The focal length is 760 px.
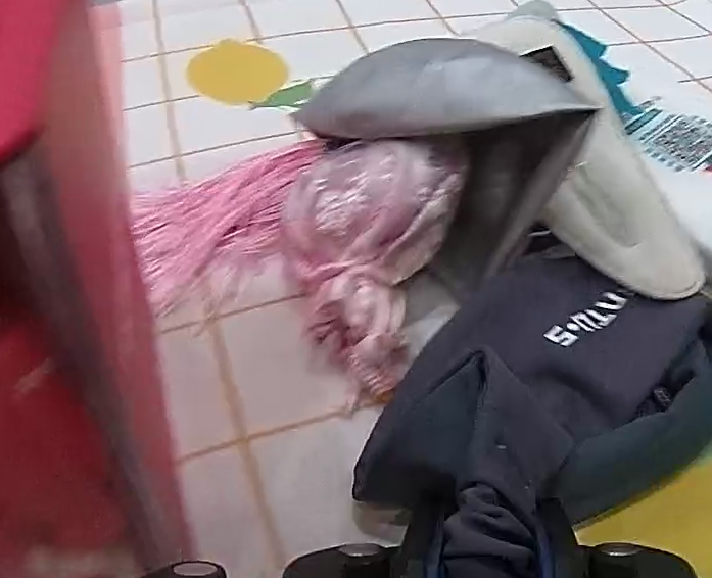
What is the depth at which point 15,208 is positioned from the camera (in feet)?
0.26

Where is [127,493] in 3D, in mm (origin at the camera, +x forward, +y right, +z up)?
(117, -38, -32)

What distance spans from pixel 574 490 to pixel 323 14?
0.30 m

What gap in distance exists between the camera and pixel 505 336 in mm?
187

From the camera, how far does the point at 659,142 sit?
0.24m

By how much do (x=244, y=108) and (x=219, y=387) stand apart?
0.15m

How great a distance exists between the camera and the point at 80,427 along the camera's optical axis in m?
0.11

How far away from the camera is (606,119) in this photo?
0.23 metres

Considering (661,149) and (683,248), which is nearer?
(683,248)

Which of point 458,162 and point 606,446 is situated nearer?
point 606,446

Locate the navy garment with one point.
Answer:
(555, 391)

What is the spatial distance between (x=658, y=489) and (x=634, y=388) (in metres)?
0.03

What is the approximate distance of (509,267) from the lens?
8.16 inches

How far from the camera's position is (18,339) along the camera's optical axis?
93mm

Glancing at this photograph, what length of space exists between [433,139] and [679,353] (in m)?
0.09

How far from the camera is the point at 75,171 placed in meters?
0.10

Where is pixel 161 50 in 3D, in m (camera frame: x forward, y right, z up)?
(0.356, -0.099, 0.117)

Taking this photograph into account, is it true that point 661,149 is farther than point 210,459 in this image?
Yes
